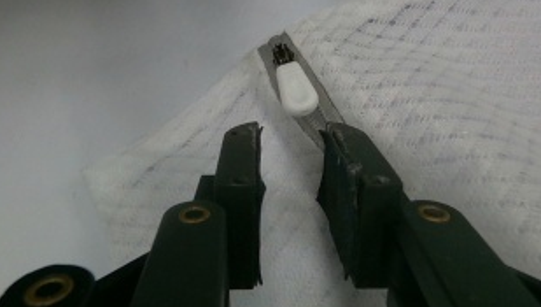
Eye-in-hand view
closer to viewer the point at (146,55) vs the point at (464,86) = point at (464,86)
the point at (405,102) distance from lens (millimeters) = 117
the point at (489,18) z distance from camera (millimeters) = 125
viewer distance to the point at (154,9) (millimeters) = 165
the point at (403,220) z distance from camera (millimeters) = 70
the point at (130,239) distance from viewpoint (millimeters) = 119
